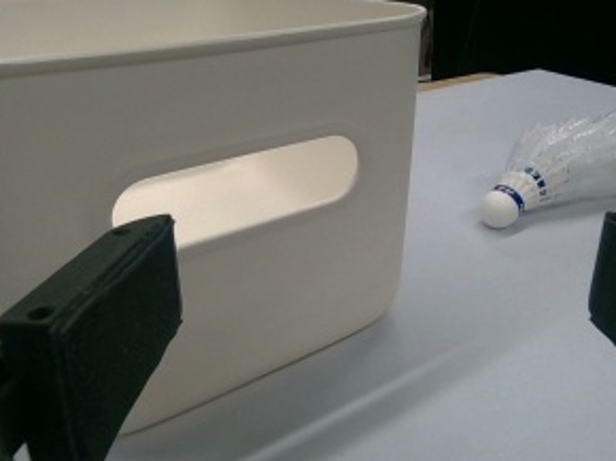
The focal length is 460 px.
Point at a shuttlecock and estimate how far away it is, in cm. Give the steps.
Position in the image: (578, 158)
Edges: (554, 126), (572, 198)
Size in pixels = sqrt((572 - 554)^2 + (198 - 126)^2) = 74 px
True size ≈ 5.5 cm
Distance = focal length * true size / size in pixels = 460 * 5.5 / 74 = 34.2 cm
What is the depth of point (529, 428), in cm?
18.4
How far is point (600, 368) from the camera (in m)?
0.209
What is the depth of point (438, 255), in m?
0.291
